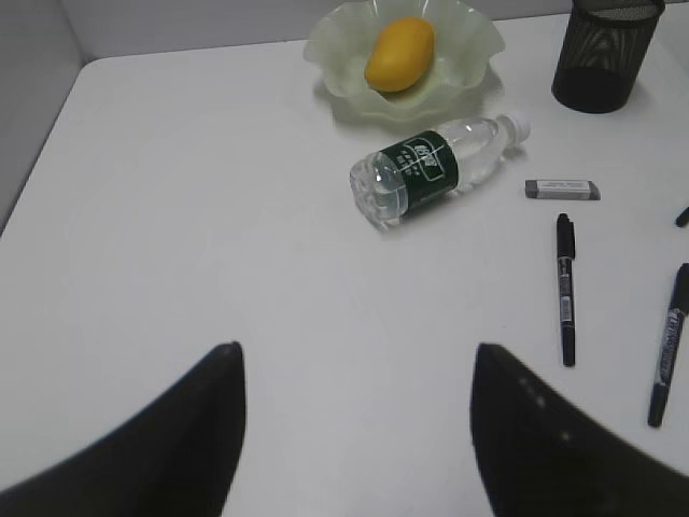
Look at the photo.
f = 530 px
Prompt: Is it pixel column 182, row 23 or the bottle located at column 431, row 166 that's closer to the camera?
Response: It's the bottle located at column 431, row 166.

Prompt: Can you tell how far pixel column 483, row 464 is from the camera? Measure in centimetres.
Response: Approximately 11.0 centimetres.

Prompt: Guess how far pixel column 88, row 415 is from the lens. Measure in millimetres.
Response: I'd estimate 367 millimetres.

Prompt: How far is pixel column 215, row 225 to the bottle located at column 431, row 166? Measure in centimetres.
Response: The distance is about 19.8 centimetres.

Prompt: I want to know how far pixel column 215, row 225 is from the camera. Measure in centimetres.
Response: Approximately 47.8 centimetres.

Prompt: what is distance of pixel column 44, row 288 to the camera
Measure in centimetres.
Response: Somewhere near 44.3 centimetres.

